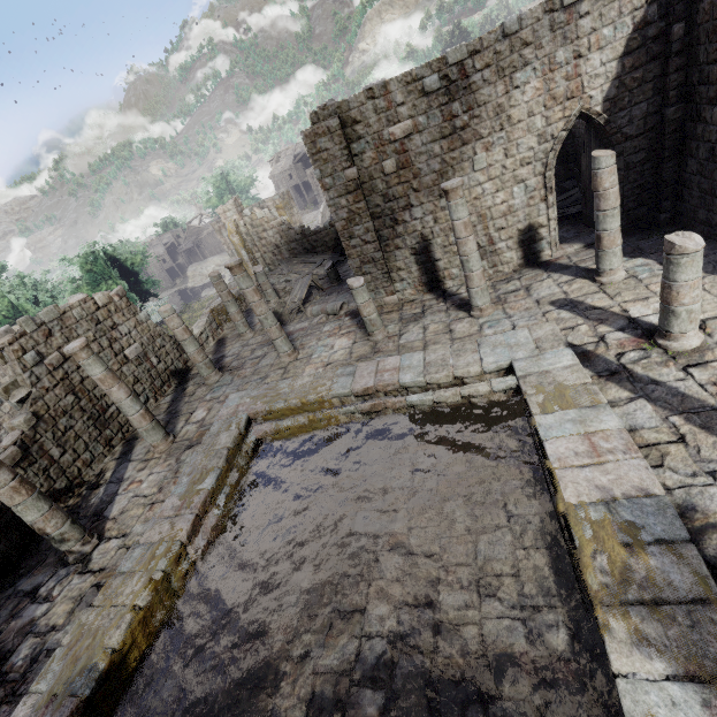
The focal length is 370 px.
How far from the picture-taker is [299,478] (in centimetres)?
874

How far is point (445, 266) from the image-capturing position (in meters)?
13.7

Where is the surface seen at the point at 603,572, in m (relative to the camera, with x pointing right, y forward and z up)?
(3.00, 4.48, -2.62)

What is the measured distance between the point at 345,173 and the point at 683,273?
30.9 feet

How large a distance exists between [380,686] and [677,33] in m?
15.2

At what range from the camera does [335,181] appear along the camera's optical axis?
12.2 m

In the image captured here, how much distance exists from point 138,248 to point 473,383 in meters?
32.6

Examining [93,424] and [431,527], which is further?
[93,424]

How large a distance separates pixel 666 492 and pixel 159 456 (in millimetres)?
12339

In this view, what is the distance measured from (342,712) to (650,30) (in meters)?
15.9

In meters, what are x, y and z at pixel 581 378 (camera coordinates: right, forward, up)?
(4.38, 7.19, -0.38)

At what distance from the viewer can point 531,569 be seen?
17.4ft

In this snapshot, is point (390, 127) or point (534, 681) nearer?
point (534, 681)

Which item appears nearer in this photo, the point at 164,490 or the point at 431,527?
the point at 431,527

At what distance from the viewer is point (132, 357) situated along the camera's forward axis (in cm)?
1429

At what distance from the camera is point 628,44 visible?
9.68m

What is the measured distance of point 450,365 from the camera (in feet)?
30.2

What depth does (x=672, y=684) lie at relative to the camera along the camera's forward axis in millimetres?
3567

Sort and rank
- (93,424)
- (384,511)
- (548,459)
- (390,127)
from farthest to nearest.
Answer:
(93,424)
(390,127)
(384,511)
(548,459)

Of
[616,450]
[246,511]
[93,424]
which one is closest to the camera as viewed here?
[616,450]

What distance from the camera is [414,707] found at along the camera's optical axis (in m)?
4.54

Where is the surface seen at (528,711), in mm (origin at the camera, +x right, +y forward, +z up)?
(1934, 4159, -4006)

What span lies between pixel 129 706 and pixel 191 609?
4.74 ft
